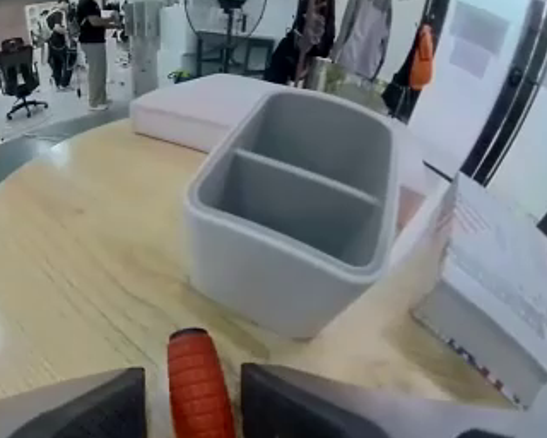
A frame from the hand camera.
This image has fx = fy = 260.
The distance from the camera to the spot at [306, 106] is 7.0 in.
The distance from the camera to the grey two-compartment container at [299, 202] is 6.0 in.
The distance from the camera to the spot at [252, 348] is 5.1 in.
